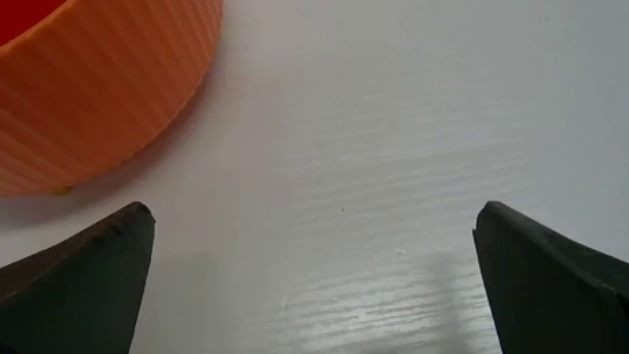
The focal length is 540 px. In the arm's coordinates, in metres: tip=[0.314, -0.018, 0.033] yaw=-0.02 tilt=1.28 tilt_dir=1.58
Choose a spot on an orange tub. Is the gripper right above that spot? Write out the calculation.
Orange tub: at (101, 34)
Going straight down, the gripper lands at: (328, 255)
Error right in the picture ≈ -0.054 m
Error up in the picture ≈ 0.043 m
Picture right, in the arm's axes = (cos(yaw), sin(yaw)) = (cos(-0.02), sin(-0.02)) = (1.000, -0.020)
Picture up, in the arm's axes = (-sin(yaw), cos(yaw)) = (0.020, 1.000)
Move = error right * picture right + error up * picture up = -0.054 * (1.000, -0.020) + 0.043 * (0.020, 1.000) = (-0.053, 0.044) m
New position = tip + move = (0.314, -0.018) + (-0.053, 0.044) = (0.261, 0.026) m
Distance to move = sqrt((-0.053)^2 + 0.044^2) = 0.069 m
Lined up (within 0.02 m)? 0.069 >= 0.02, so no
